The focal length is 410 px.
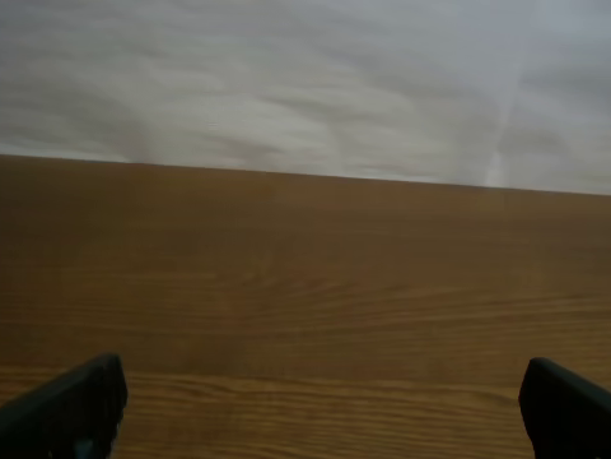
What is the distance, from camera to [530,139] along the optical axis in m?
0.595

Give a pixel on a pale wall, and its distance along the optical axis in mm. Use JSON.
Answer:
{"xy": [327, 77], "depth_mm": 567}

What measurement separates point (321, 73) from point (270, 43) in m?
0.077

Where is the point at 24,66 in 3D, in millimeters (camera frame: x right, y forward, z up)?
(-382, 571, 222)

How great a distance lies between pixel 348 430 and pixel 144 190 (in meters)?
0.418

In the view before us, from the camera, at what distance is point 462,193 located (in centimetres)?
60.6

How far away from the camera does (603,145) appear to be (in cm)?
59.6

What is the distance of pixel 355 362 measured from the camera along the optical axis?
32.1cm

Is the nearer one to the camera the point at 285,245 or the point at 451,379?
the point at 451,379

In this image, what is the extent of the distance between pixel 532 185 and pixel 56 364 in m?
0.651

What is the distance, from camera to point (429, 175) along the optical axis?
0.632 m

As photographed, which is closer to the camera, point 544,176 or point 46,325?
point 46,325

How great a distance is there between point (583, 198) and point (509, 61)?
0.801 ft

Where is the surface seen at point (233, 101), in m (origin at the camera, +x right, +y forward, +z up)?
(-0.101, 0.588, 0.181)

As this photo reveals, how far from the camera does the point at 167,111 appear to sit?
597 millimetres

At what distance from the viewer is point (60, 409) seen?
3.11 inches

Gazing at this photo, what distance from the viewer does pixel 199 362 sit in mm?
315

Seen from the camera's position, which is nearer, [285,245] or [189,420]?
[189,420]
